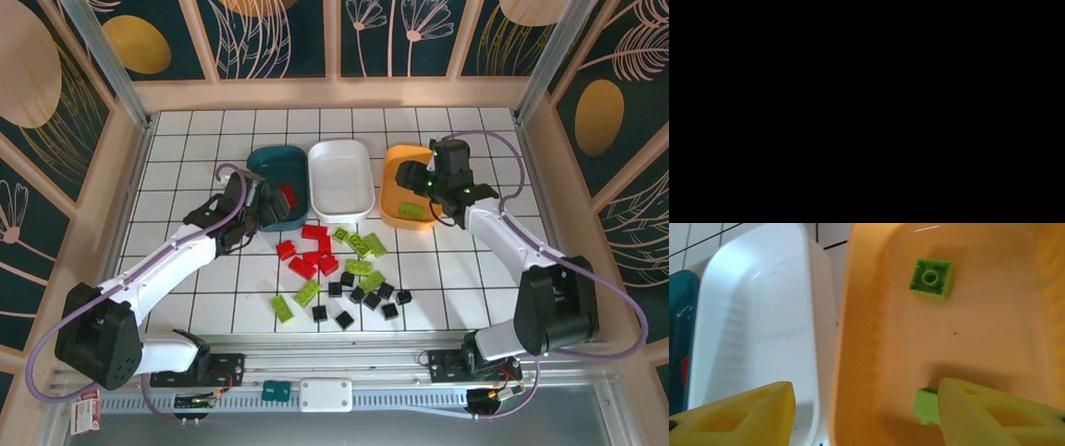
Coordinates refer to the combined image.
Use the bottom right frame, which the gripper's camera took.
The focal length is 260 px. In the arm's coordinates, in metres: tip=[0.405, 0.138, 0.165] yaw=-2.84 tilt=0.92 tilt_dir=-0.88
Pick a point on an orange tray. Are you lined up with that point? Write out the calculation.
Orange tray: at (866, 302)
Spot straight below the gripper: (935, 393)
Gap right in the image ~ -0.053 m
Gap up in the image ~ 0.080 m
Image right, in the arm's axes = (cos(yaw), sin(yaw)) = (cos(-2.84), sin(-2.84)) = (-0.955, -0.297)
Image up, in the arm's axes = (-sin(yaw), cos(yaw)) = (0.297, -0.955)
Move = gap right * image right + gap up * image up = -0.053 * (-0.955, -0.297) + 0.080 * (0.297, -0.955) = (0.074, -0.061) m
New position = tip + move = (0.405, 0.138) + (0.074, -0.061) = (0.479, 0.077) m
Length of the move = sqrt(0.074**2 + (-0.061)**2) = 0.096 m
Lined up (within 0.02 m)? 0.096 >= 0.02, so no
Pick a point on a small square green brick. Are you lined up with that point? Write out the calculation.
Small square green brick: at (931, 277)
Spot straight below the gripper: (935, 393)
Gap right in the image ~ 0.007 m
Gap up in the image ~ 0.098 m
Image right, in the arm's axes = (cos(yaw), sin(yaw)) = (cos(-2.84), sin(-2.84)) = (-0.955, -0.297)
Image up, in the arm's axes = (-sin(yaw), cos(yaw)) = (0.297, -0.955)
Move = gap right * image right + gap up * image up = 0.007 * (-0.955, -0.297) + 0.098 * (0.297, -0.955) = (0.022, -0.096) m
New position = tip + move = (0.405, 0.138) + (0.022, -0.096) = (0.427, 0.042) m
Length of the move = sqrt(0.022**2 + (-0.096)**2) = 0.098 m
Lined up (within 0.02 m)? 0.098 >= 0.02, so no
